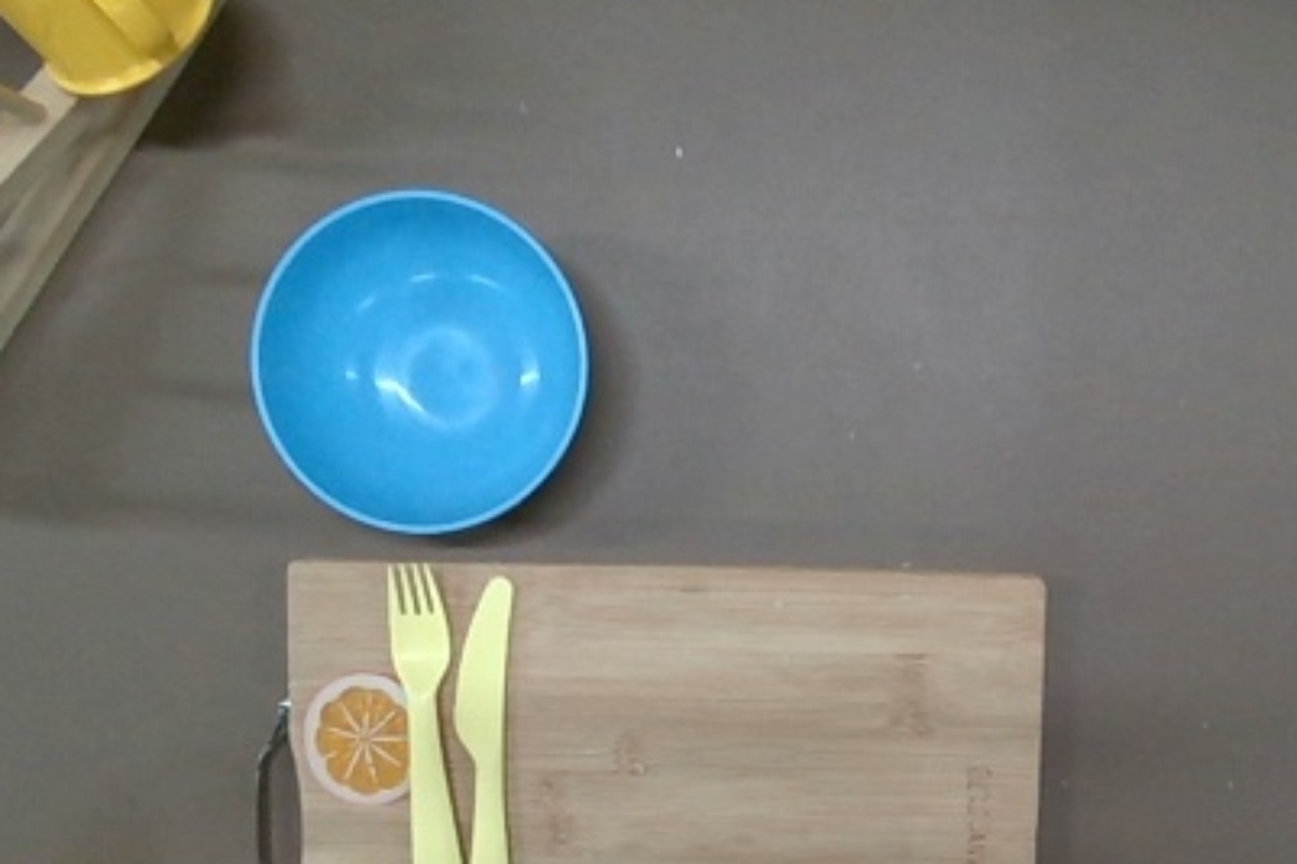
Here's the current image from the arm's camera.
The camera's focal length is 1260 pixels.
**Suppose a sheet of paper hides the photo's right half. Would most of the plate at [418, 344] be hidden?**
no

**Would the gripper need to open less wide for the orange at [354, 732] than for the plate at [418, 344]?**
yes

**Held up at the same distance, which would hide a larger area of the wall behind it, the plate at [418, 344] or the orange at [354, 732]?**
the plate

**If the camera swivels sideways, in which direction, left or right, is the orange at [354, 732] lost before it is ever centred?**
right

**If the robot grabbed at the view's centre and missed the orange at [354, 732], which way should the next attempt move, right or left?**
left

